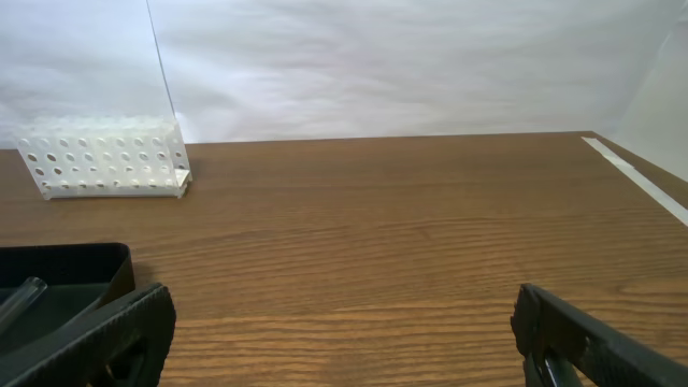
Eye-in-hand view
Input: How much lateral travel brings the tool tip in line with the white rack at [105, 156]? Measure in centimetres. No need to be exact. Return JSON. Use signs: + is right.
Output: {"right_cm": -31}
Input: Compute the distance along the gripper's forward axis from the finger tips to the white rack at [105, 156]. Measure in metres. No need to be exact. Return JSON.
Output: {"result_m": 0.29}
